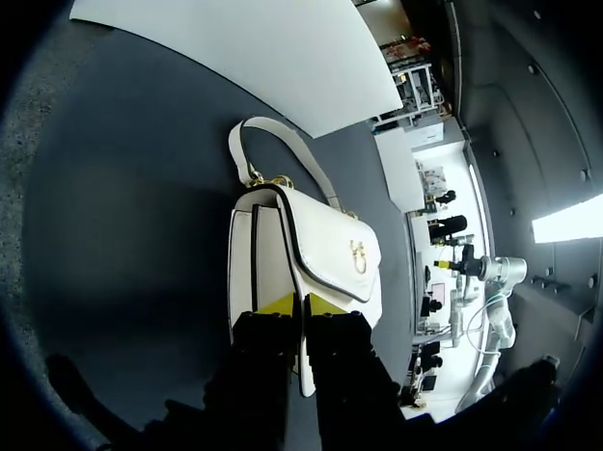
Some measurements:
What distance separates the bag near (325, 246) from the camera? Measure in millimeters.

136 millimeters.

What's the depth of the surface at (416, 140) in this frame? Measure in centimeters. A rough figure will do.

425 centimeters.

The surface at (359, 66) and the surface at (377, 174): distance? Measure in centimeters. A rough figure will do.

57 centimeters.

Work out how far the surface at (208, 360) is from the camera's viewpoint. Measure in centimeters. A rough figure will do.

11 centimeters.

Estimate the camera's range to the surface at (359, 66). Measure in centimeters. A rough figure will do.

15 centimeters.

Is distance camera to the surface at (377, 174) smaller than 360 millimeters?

No.

